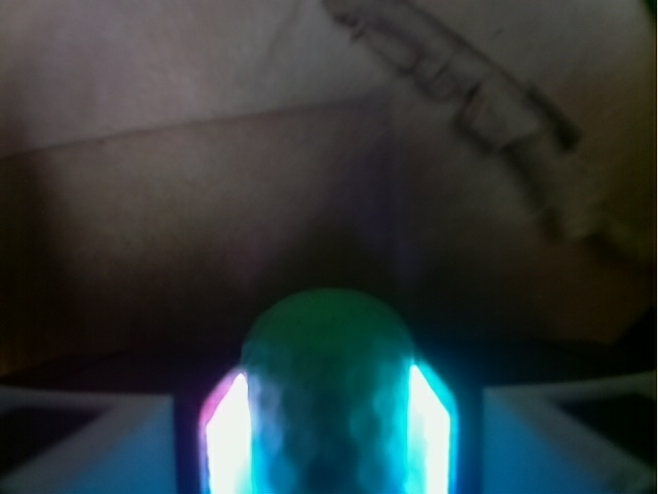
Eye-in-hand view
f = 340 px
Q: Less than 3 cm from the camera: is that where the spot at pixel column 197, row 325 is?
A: No.
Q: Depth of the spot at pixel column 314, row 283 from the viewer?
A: 6.5 cm.
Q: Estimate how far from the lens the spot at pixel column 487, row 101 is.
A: 5.4 cm.
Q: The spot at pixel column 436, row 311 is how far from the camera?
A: 6.6 cm.
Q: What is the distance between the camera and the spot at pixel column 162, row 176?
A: 6.0 cm.
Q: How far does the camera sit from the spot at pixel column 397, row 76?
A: 5.3 cm.
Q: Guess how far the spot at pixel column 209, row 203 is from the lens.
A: 6.1 cm.
